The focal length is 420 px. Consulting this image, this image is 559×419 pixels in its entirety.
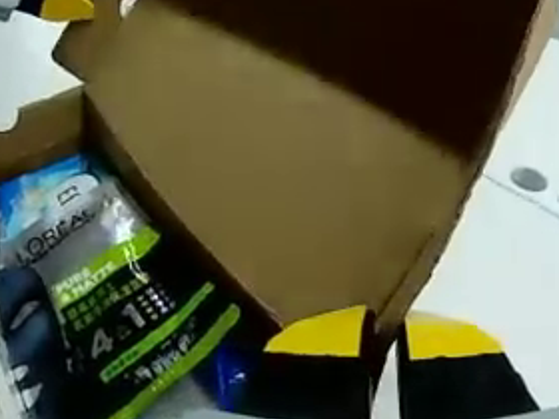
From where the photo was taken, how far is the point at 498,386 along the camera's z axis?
0.239 ft

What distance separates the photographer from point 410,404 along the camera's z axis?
74mm

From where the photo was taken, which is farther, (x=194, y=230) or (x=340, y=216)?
(x=194, y=230)

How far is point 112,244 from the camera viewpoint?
0.756 ft

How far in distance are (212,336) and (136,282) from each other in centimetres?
5.6

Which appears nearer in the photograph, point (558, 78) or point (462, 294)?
point (462, 294)

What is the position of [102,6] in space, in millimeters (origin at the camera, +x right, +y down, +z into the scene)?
(-148, -146, 284)

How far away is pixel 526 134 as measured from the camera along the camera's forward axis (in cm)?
42.3

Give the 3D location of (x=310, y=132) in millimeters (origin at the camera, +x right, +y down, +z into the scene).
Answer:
(13, -33, 181)

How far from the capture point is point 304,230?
172 mm

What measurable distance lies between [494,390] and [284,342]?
5.0cm

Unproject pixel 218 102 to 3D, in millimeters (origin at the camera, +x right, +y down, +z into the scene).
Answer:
(-33, -54, 215)

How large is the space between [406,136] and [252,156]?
0.240 feet

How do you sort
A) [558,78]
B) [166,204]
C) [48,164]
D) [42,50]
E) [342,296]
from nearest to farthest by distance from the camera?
[342,296], [166,204], [48,164], [558,78], [42,50]

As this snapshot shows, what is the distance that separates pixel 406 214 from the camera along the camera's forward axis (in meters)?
0.150

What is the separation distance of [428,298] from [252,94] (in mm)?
177

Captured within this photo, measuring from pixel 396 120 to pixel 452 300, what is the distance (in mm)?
163

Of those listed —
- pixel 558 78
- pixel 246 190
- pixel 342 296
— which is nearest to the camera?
pixel 342 296

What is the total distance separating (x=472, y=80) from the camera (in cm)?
13.9

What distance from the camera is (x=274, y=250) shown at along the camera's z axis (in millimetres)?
176

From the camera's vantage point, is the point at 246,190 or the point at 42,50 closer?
the point at 246,190

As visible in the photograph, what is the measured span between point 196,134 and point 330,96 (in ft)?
0.255

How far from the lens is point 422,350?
9.2 centimetres
